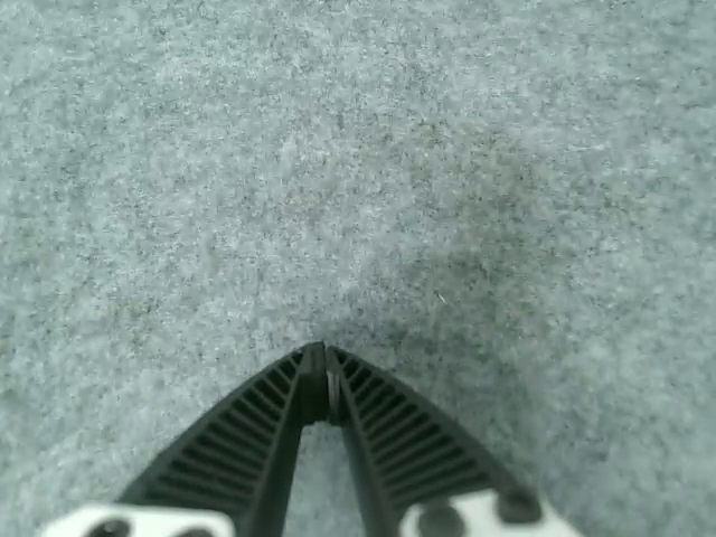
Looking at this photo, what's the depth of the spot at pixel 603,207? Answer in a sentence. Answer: It's roughly 181 mm from the lens.
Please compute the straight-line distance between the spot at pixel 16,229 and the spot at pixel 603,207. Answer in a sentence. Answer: They're about 208 mm apart.
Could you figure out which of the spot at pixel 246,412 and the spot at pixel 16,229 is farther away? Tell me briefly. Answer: The spot at pixel 16,229, I'd say.
